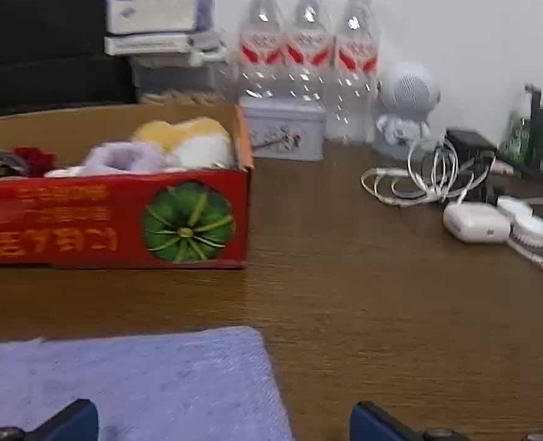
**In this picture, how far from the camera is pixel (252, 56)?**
Approximately 57.7 cm

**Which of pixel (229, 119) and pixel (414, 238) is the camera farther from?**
Pixel (229, 119)

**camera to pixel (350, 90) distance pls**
Approximately 60.0 cm

